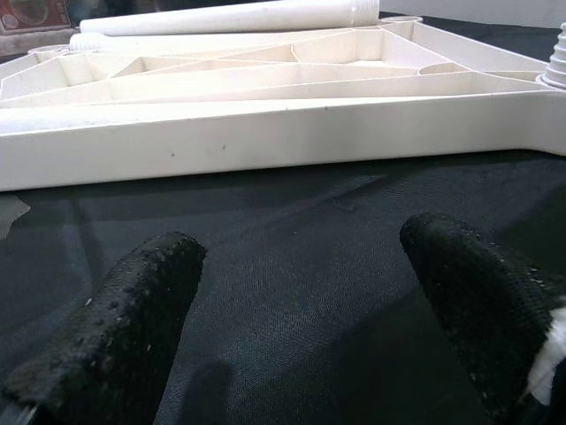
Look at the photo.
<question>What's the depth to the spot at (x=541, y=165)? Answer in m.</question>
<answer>0.209</answer>
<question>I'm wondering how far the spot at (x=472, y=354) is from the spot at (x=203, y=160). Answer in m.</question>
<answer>0.179</answer>
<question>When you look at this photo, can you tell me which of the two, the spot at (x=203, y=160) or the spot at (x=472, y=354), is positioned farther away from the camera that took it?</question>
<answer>spot at (x=203, y=160)</answer>
